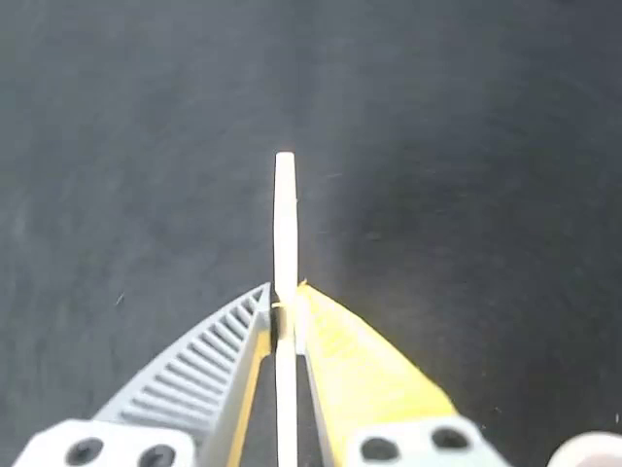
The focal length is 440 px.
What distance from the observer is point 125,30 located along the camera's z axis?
0.529 feet

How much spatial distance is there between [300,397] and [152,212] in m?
0.09

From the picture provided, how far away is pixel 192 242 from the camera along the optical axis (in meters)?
0.17

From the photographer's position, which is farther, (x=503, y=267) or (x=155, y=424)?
(x=503, y=267)

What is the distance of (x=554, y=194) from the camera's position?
0.16 m

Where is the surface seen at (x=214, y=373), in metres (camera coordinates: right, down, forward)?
(-0.018, 0.031, 0.093)

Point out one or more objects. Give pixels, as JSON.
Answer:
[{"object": "single pale wooden stick", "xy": [284, 214]}]

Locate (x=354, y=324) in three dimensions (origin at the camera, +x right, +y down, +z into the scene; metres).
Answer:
(0.013, 0.024, 0.111)

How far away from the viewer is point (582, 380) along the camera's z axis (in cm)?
17.1

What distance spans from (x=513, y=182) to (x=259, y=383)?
0.407ft

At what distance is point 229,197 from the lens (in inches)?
6.61

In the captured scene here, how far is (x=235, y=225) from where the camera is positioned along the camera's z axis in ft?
0.56

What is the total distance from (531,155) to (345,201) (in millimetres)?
68

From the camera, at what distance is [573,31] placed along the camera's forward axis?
6.02 inches

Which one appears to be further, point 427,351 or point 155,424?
point 427,351

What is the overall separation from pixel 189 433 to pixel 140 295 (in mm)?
107

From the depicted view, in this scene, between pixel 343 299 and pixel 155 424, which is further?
pixel 343 299

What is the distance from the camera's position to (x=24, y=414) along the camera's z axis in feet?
0.61
